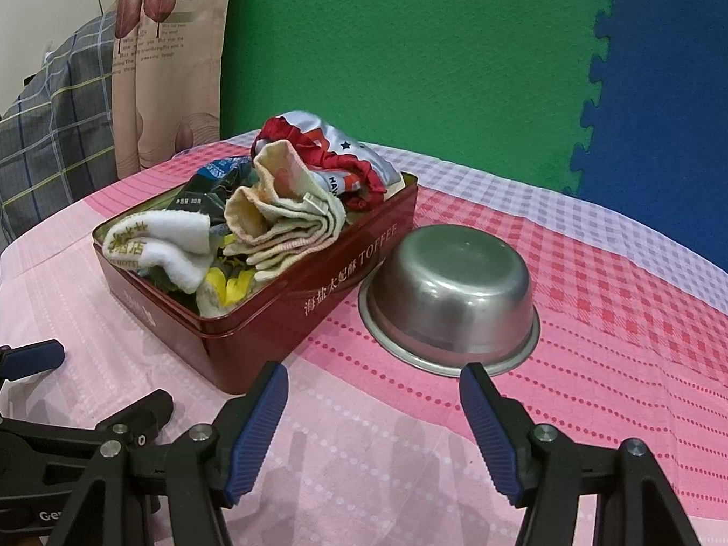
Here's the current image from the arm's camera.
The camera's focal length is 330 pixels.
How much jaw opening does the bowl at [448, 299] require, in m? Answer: 0.112 meters
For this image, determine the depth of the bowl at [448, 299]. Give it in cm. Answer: 17.6 centimeters
